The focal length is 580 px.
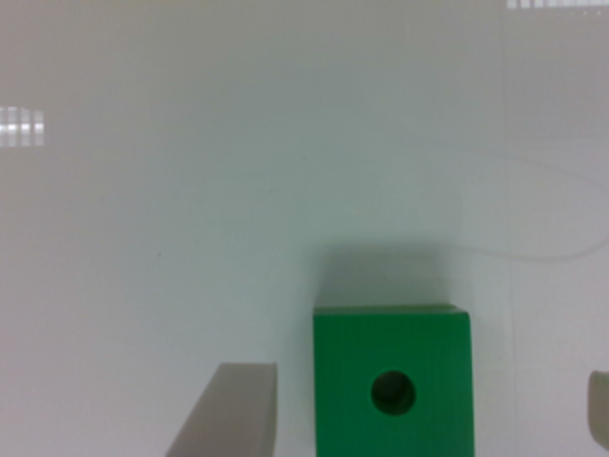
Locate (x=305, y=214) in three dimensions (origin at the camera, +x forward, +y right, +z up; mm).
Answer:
(254, 0, 6)

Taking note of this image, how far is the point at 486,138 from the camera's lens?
0.836 feet

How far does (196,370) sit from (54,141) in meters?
0.117

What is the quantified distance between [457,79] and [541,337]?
11.7 cm

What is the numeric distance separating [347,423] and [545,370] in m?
0.091

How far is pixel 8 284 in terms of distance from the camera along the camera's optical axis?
0.255 m

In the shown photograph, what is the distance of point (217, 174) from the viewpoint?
0.837 feet

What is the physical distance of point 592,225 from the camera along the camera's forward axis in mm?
254

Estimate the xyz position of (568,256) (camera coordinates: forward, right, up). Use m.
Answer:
(0.253, 0.113, -0.012)

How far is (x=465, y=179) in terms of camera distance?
254mm

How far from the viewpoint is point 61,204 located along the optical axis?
0.838 ft

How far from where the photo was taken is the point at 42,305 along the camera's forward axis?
0.834 ft

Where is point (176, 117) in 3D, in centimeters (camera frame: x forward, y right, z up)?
(25.6, -5.7, 4.8)

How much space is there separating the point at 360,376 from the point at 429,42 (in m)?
0.145

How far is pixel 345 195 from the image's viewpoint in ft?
0.835

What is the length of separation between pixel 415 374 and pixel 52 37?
0.689ft

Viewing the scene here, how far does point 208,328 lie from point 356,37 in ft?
0.467

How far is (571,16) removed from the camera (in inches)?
10.07
